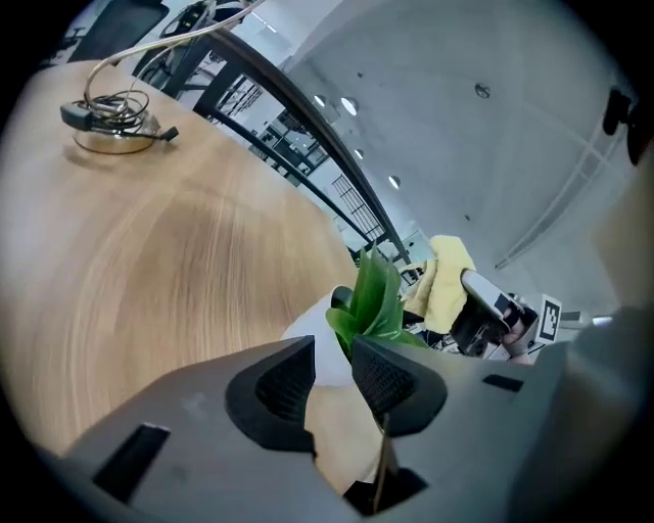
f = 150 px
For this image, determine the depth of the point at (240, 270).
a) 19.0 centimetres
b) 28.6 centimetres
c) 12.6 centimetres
a)
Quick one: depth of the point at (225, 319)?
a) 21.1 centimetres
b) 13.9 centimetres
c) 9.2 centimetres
b)
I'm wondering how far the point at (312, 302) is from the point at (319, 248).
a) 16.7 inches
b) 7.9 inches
b)
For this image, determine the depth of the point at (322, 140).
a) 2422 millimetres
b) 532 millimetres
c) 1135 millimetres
b)
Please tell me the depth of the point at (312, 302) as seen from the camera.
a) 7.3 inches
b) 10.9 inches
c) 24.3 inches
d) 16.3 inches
b)
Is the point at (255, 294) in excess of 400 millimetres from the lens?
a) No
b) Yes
a)
